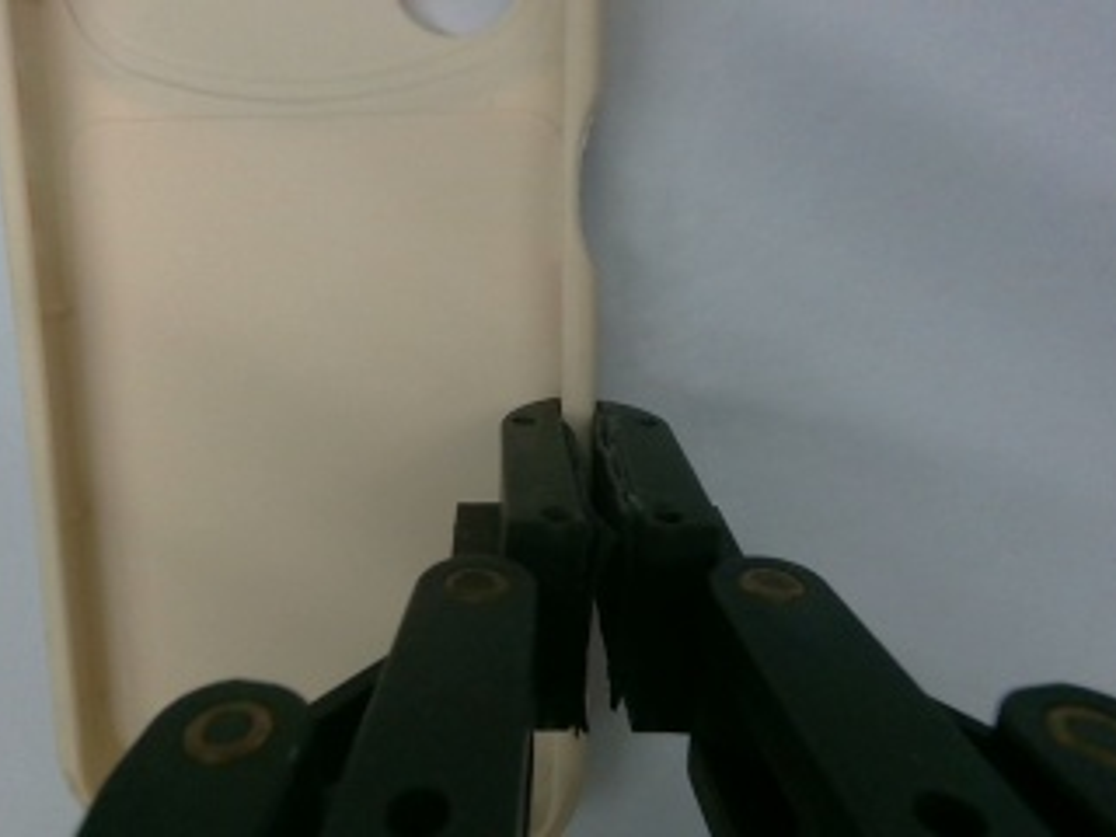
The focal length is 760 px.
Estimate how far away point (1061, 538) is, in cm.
11.4
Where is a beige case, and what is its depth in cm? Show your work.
Position in the image: (305, 287)
Endpoints: (29, 399), (591, 399)
Span in pixels = 591 - 29 = 562 px
Physical span ≈ 7.2 cm
Distance from the camera = focal length * physical span / span in pixels = 760 * 7.2 / 562 = 9.7 cm
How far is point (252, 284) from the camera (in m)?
0.10
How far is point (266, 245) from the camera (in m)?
0.10
